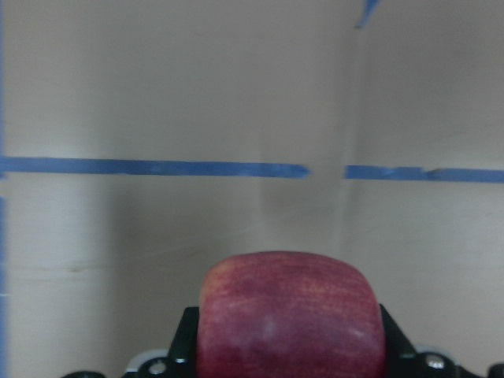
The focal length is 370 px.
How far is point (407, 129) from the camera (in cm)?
26.0
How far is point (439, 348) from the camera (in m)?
0.290
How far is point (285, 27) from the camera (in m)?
0.239
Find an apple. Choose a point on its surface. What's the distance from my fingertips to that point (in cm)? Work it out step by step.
Where the fingertips would meet: pixel (282, 321), depth ≈ 16.0 cm
Apple: pixel (284, 314), depth ≈ 12.9 cm
Forward = object depth - fingertip depth = 12.9 - 16.0 = -3.1 cm
Right of the fingertips ≈ -0.2 cm
Down from the fingertips ≈ -1.4 cm
Total distance = √(forward² + right² + down²) = √((-3.1)² + (-0.2)² + (-1.4)²) = 3.4 cm
